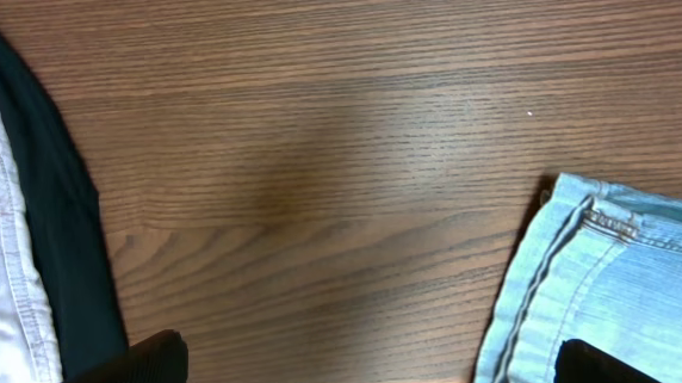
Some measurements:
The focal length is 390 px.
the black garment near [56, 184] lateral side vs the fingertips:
left
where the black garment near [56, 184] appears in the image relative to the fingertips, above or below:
above
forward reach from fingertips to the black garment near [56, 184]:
16.0 centimeters
